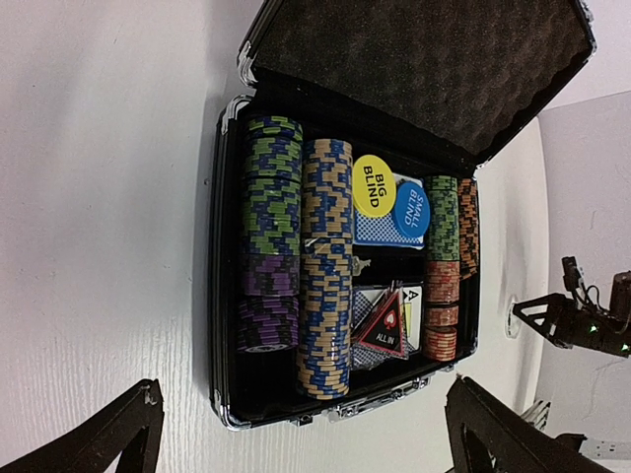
What is the distance between the camera and the blue disc at [412, 206]? (Unit: cm) Answer: 28.2 cm
Distance of the yellow disc at [374, 185] from the lens? (Unit: cm) Answer: 25.7 cm
Tell me if the point at [245, 328] is farther away than the blue card deck at [380, 229]. Answer: no
Which is farther out, the point at [243, 203] or the point at [429, 376]? Answer: the point at [429, 376]
Between the point at [405, 126] and the point at [476, 330], which is at greater depth? Answer: the point at [476, 330]
I need to know which of the point at [73, 245] and the triangular marker at [385, 327] is farther from the camera. Answer: the triangular marker at [385, 327]
